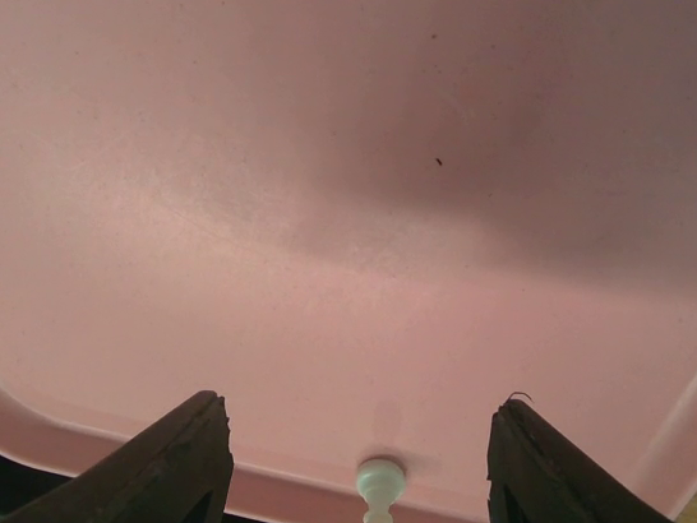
Input: The pink tray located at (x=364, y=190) — how far ahead of the fingertips along the approach axis?
A. 4.1 centimetres
B. 6.1 centimetres
Output: A
Input: What planar move lines the claw up with the white pawn, no forward motion?
A. right by 0.5 centimetres and up by 6.0 centimetres
B. right by 0.5 centimetres and down by 6.0 centimetres
Output: B
Input: How far does the TCP still need to travel forward to reach the level of the white pawn?
A. 2.2 centimetres
B. 3.7 centimetres
Output: B
